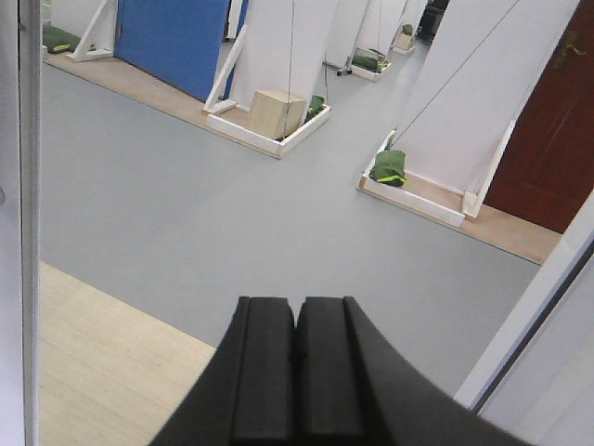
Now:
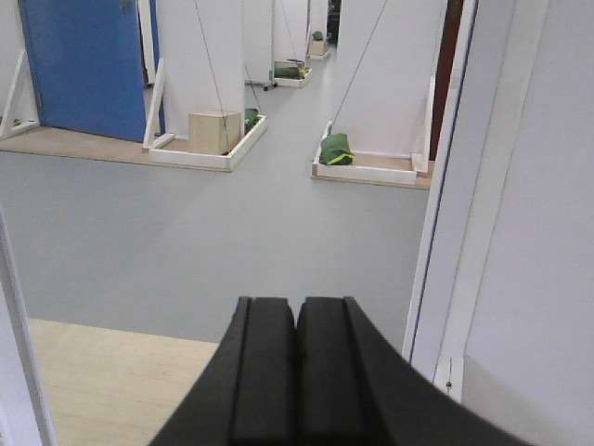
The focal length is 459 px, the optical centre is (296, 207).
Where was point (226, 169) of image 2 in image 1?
[276, 155]
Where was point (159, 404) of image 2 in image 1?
[144, 398]
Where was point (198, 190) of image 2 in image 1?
[243, 170]
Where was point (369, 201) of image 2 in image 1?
[407, 232]
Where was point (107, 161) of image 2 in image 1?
[165, 113]
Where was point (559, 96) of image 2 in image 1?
out of view
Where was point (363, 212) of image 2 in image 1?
[397, 243]
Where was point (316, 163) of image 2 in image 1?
[365, 175]
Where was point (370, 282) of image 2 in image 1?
[383, 326]
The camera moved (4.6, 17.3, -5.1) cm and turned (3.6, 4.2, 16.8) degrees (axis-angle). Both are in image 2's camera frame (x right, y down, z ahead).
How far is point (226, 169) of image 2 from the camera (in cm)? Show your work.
Match in image 1: (276, 155)
Lens distortion: small
Corrected for the turn = (276, 155) rotated by (-3.6, -4.2, -16.8) degrees = (233, 196)
Disparity in y = 196 - 169 = 27 px
Pixels from centre = 196 - 207 = -11 px
Depth = (focal length * move down - pixels from centre * move ahead) / disparity = (459 * 17.3 - (-11) * (-5.1)) / 27 = (7940.7 - 56.1) / 27 = 7884.6 / 27 = 292.0 cm
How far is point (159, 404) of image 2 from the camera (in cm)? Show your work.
Match in image 1: (144, 398)
Lens distortion: small
Corrected for the turn = (144, 398) rotated by (-3.6, -4.2, -16.8) degrees = (171, 481)
Disparity in y = 481 - 404 = 77 px
Pixels from centre = 481 - 207 = 274 px
Depth = (focal length * move down - pixels from centre * move ahead) / disparity = (459 * 17.3 - 274 * (-5.1)) / 77 = (7940.7 - (-1397.4)) / 77 = 9338.1 / 77 = 121.3 cm
